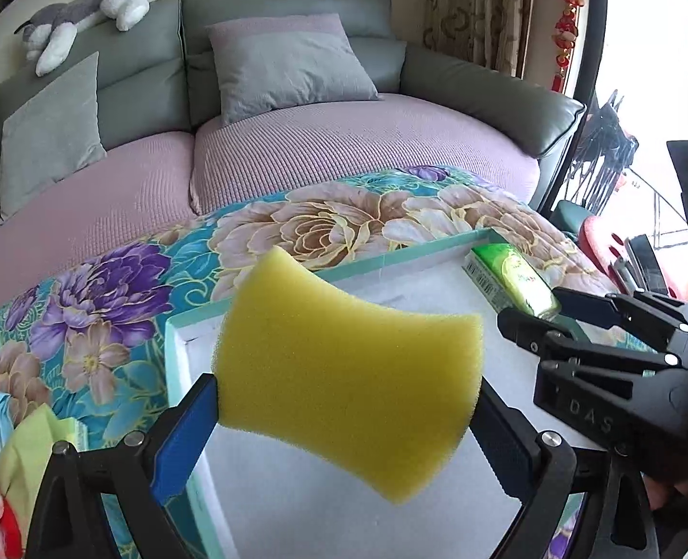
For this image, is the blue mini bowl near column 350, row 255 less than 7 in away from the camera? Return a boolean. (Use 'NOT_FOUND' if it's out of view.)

NOT_FOUND

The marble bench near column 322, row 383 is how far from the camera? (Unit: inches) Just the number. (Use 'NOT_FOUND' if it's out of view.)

NOT_FOUND

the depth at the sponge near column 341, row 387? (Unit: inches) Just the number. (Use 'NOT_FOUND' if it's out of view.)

3.7

